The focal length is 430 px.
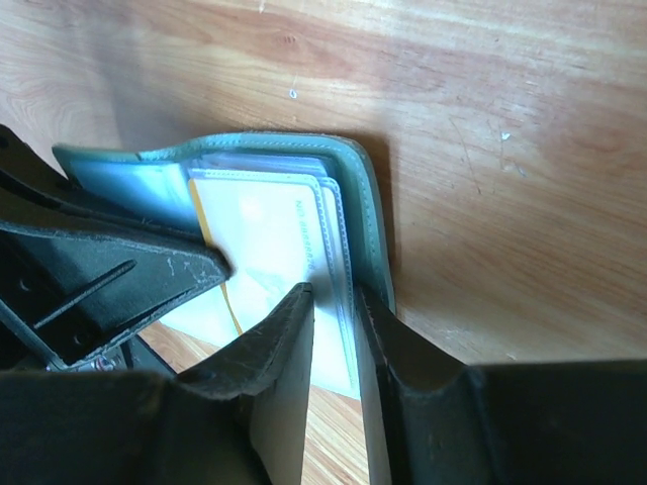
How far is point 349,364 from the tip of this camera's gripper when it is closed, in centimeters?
3.0

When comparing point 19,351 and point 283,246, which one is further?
point 19,351

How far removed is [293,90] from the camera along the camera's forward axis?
13.6cm

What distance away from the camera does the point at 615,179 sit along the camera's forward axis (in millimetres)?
85

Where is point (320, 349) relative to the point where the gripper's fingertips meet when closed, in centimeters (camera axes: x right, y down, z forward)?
(-0.6, 2.3, 1.4)

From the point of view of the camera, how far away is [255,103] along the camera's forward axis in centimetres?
15.2

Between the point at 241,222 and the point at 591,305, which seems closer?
the point at 591,305

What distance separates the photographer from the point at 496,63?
0.092m

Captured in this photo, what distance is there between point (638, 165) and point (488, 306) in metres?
0.052

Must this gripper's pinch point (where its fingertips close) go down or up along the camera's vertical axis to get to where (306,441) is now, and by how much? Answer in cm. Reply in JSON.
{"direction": "down", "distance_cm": 9.1}

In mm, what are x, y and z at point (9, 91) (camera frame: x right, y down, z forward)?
(-248, -120, 349)

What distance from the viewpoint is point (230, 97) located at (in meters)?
0.160

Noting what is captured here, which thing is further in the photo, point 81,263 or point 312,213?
point 81,263

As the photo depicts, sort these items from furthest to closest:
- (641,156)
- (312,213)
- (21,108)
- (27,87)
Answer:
(21,108), (27,87), (312,213), (641,156)

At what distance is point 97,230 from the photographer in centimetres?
16.4

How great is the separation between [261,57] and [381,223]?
0.220 feet

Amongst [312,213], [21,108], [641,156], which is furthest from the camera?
[21,108]

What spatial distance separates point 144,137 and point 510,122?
0.605ft

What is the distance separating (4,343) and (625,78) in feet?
0.711

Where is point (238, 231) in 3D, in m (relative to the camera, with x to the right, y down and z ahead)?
(-0.030, -0.004, 0.157)

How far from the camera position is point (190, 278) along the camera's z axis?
0.167 meters

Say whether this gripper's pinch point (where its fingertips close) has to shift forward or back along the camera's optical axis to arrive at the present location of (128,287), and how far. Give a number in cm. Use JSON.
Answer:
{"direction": "forward", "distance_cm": 2.4}

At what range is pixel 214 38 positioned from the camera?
153 mm

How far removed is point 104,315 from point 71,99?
0.520ft

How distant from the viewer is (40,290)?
0.576 ft

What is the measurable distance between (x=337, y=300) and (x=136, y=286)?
0.082m

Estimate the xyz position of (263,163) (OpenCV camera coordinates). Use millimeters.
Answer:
(-19, -25, 136)
